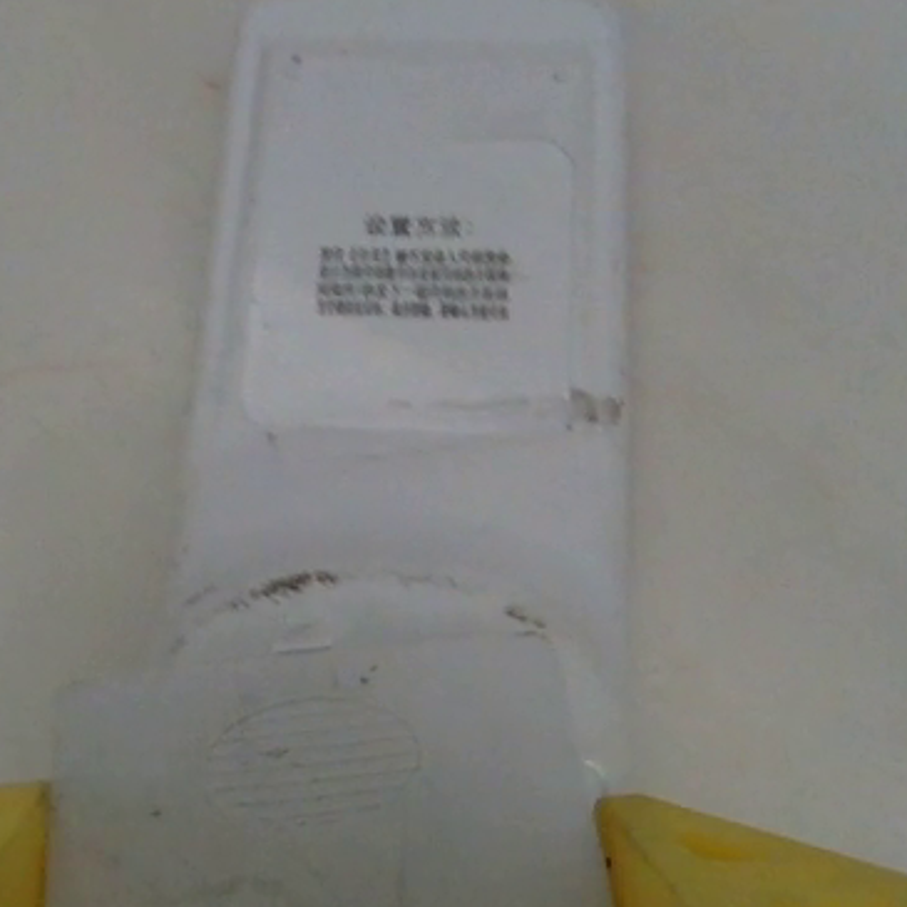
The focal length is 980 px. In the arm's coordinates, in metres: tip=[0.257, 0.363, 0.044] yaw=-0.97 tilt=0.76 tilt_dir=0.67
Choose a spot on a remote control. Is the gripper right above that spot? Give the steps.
Remote control: pixel (401, 518)
Where the gripper would land: (332, 838)
Gap right in the image ≈ 0.008 m
Gap up in the image ≈ 0.035 m
Image right, in the arm's axes = (cos(yaw), sin(yaw)) = (cos(-0.97), sin(-0.97)) = (0.565, -0.825)
Image up, in the arm's axes = (-sin(yaw), cos(yaw)) = (0.825, 0.565)
Move = gap right · image right + gap up · image up = 0.008 · (0.565, -0.825) + 0.035 · (0.825, 0.565) = (0.033, 0.013) m
Goal = tip + move = (0.257, 0.363) + (0.033, 0.013) = (0.290, 0.376) m
Distance to move = √(0.033² + 0.013²) = 0.035 m
Lined up (within 0.02 m)? 0.035 ≥ 0.02, so no
